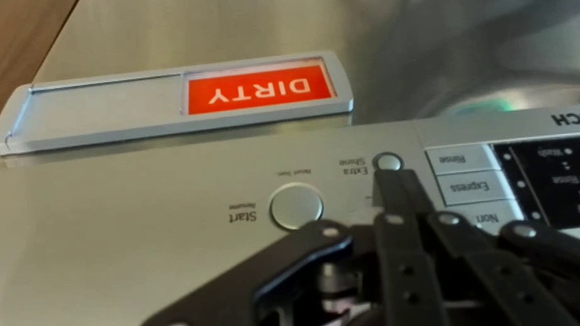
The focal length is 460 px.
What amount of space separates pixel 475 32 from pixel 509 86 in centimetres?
6.9

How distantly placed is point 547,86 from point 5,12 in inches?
15.66

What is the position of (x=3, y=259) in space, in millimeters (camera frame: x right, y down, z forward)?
(-110, 37, 182)

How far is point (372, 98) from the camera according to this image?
257 millimetres

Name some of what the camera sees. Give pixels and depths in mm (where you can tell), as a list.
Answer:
- smaller Extra Shine button (388, 161)
- round Start button (296, 206): 185 mm
- DIRTY sign (262, 86): 250 mm

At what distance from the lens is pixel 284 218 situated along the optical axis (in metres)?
0.182

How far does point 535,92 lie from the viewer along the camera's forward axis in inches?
10.25

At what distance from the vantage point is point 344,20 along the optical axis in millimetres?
332

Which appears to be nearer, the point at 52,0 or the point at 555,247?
the point at 555,247

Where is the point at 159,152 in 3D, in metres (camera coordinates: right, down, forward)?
(-0.059, -0.005, 0.212)

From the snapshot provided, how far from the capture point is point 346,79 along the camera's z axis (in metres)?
0.250

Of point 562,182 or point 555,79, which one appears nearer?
point 562,182

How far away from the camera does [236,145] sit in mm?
212

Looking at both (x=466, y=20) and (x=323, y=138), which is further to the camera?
(x=466, y=20)

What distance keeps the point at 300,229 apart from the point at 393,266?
3.1 centimetres

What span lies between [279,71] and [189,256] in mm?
126

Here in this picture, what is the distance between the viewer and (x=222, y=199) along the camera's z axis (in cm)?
19.1

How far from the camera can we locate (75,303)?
16.7 cm
